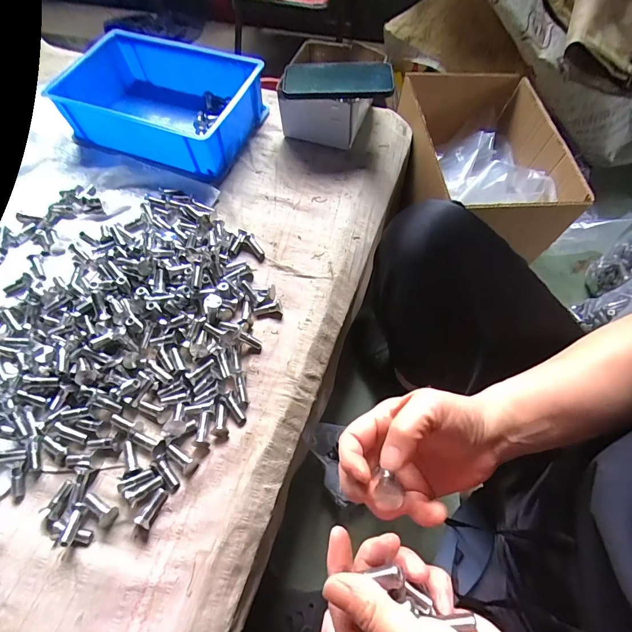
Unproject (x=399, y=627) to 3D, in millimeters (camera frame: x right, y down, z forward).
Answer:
(43, 161, 192)

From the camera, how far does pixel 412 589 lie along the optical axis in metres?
0.22

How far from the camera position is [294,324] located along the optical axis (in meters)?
0.47

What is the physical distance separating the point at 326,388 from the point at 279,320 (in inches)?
7.46

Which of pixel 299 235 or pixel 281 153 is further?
pixel 281 153

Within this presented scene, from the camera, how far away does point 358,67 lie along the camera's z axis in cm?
55.8

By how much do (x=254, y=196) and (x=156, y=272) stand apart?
0.642 ft

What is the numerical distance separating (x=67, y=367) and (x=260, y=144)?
45.2 cm

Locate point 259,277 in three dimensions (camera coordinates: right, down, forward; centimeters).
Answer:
(-7.6, -5.2, 50.1)

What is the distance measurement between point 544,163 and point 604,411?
537 mm

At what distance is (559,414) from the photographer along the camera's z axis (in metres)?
0.27

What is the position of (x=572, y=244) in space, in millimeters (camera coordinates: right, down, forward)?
(550, -154, 797)

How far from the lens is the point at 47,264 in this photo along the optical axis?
0.52 metres

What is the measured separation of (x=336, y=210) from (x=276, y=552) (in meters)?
0.56

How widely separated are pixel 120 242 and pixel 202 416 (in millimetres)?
284

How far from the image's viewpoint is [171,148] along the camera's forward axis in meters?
0.58

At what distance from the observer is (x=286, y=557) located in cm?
60.6

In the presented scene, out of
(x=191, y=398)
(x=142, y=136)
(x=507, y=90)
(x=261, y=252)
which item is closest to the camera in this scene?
(x=191, y=398)

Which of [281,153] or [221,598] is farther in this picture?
[281,153]

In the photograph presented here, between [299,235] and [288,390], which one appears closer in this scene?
[288,390]

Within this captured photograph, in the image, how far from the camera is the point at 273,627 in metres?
0.55

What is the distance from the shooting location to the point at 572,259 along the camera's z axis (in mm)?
842

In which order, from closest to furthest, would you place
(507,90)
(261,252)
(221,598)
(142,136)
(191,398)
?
(221,598)
(191,398)
(261,252)
(142,136)
(507,90)
